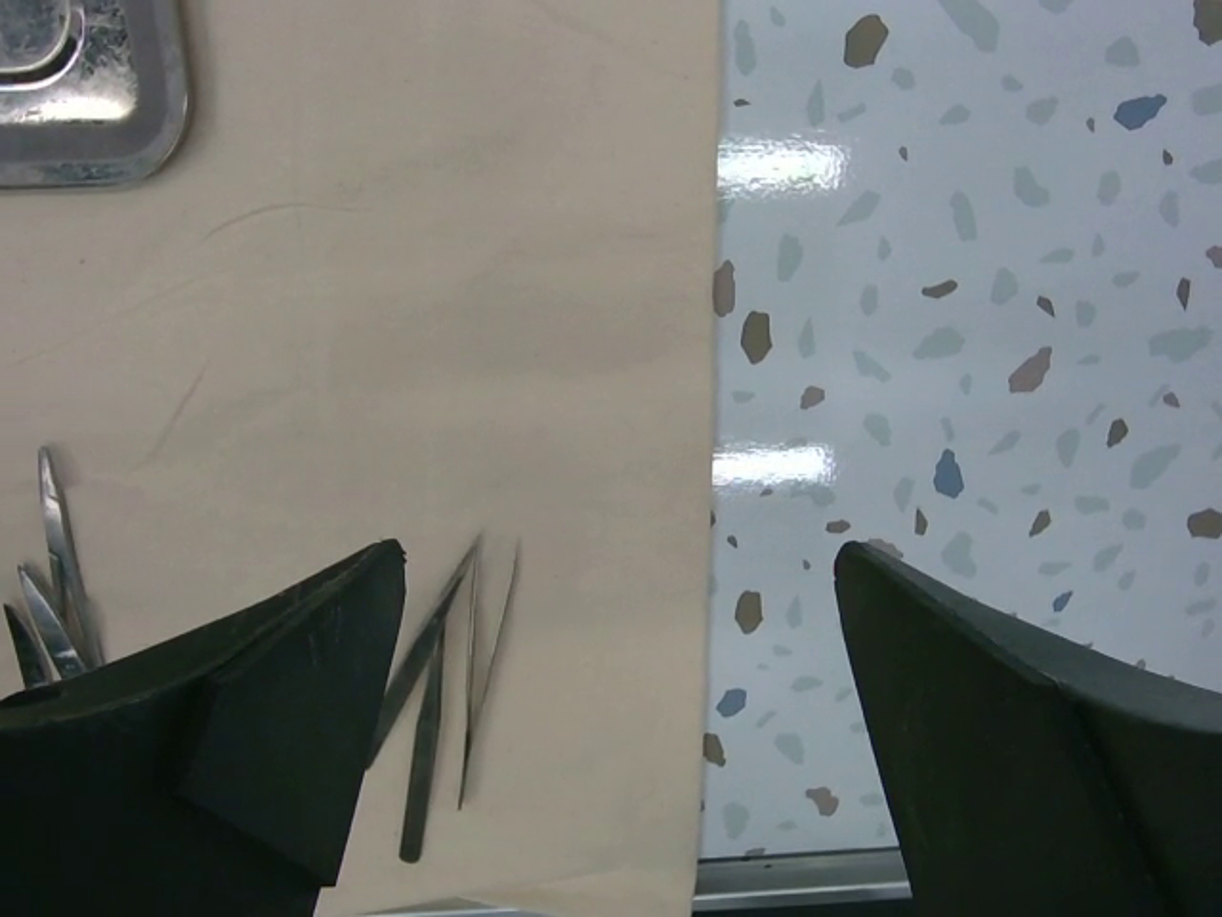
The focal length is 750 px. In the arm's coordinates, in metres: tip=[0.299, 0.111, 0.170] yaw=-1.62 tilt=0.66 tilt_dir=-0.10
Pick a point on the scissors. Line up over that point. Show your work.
Scissors: at (52, 631)
Where the gripper would land: (607, 432)
Gap right in the image ≈ -0.231 m
Gap up in the image ≈ -0.082 m
Image right, in the arm's axes = (cos(yaw), sin(yaw)) = (cos(-1.62), sin(-1.62)) = (-0.049, -0.999)
Image up, in the arm's axes = (-sin(yaw), cos(yaw)) = (0.999, -0.049)
Move = gap right × image right + gap up × image up = -0.231 × (-0.049, -0.999) + (-0.082) × (0.999, -0.049) = (-0.071, 0.235) m
Goal = tip + move = (0.299, 0.111) + (-0.071, 0.235) = (0.228, 0.346) m
Distance to move = √((-0.071)² + 0.235²) = 0.245 m
Already lined up (within 0.02 m)? 0.245 ≥ 0.02, so no
